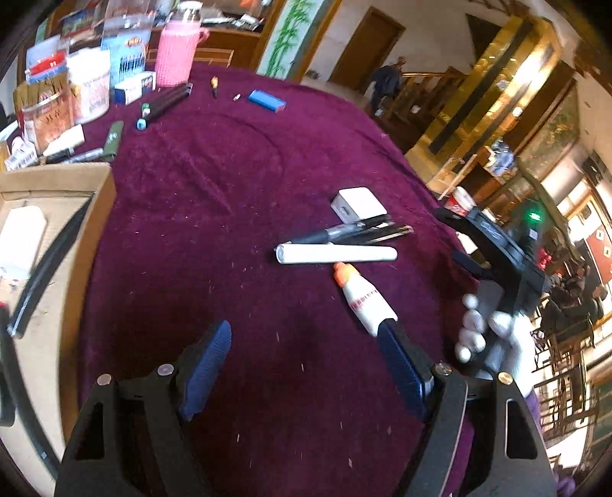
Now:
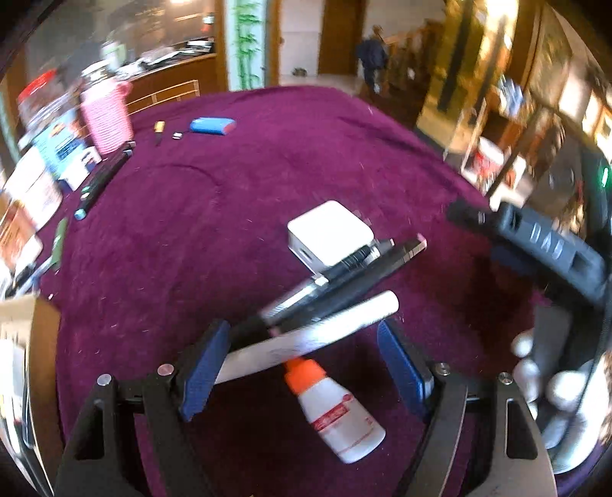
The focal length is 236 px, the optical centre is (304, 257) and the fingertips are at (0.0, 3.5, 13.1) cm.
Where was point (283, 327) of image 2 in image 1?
[337, 243]
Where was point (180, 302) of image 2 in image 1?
[256, 215]
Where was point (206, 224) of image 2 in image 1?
[272, 172]
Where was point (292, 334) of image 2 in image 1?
[342, 246]
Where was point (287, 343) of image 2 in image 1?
[338, 250]
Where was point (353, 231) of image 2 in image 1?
[376, 205]
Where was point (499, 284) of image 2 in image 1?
[452, 276]
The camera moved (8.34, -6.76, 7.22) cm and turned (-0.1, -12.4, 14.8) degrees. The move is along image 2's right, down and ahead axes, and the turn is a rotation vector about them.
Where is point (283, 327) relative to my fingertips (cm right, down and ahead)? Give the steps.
Match in image 1: (337, 243)
Lens distortion: small
With the camera's turn undone = (337, 243) rotated by (0.1, 12.4, -14.8) degrees = (386, 227)
Parallax in x = 386 − 283 = 103 px
Pixels from centre = 386 − 304 = 82 px
Depth = (focal length × move right − pixels from centre × move ahead) ÷ parallax = (236 × 8.34 − 82 × 7.22) ÷ 103 = (1968.24 − 592.04) ÷ 103 = 1376.2 ÷ 103 = 13.4 cm
Right of the camera = (x − centre x) × depth ÷ focal length = (283 − 304) × 13.4 ÷ 236 = -1.2 cm
Down from the camera = (y − centre y) × depth ÷ focal length = (327 − 257) × 13.4 ÷ 236 = 4.0 cm
Offset = (right, down, depth) − fingertips = (-1.2, 4.0, 13.4) − (0.0, 3.5, 13.1) = (-1.2, 0.5, 0.3) cm
Between the fingers? yes
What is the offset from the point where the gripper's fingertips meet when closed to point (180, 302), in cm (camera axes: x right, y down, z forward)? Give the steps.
Match in image 1: (256, 215)
Lens distortion: too large to triangulate
Estimated depth ≈ 15.4 cm
Right of the camera ≈ -9.1 cm
Down from the camera ≈ 3.4 cm
Offset = (right, down, depth) − fingertips = (-9.1, 3.4, 15.4) − (0.0, 3.5, 13.1) = (-9.1, -0.1, 2.3) cm
Between the fingers? no
